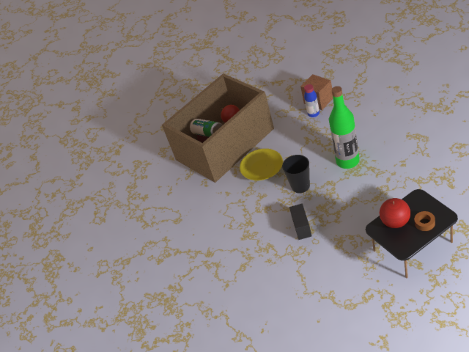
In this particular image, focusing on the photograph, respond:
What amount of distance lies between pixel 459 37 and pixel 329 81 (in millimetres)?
540

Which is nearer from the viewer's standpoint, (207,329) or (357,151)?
(207,329)

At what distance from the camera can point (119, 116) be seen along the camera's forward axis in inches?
106.61

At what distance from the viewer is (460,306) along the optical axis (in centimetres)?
184.6

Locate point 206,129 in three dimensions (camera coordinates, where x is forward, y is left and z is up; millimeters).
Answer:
(2326, 93, 153)

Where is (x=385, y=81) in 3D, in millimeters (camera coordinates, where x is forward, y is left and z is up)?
(2510, -534, 337)

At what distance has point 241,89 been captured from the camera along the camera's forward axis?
242.8cm

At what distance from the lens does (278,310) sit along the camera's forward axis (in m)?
1.960

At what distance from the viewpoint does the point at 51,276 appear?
2.233 metres

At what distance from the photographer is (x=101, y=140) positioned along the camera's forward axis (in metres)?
2.636

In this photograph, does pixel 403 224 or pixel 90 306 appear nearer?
pixel 403 224

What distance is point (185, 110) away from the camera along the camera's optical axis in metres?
2.390

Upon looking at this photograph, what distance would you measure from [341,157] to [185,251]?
1.877ft

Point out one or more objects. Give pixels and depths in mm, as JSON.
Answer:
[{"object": "box", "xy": [300, 221], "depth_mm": 2086}, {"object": "can", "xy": [204, 127], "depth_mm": 2334}]

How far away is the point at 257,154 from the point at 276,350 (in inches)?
28.93

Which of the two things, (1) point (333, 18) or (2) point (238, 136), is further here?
(1) point (333, 18)

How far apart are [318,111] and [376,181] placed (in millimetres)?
383

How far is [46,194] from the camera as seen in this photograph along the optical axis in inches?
98.39
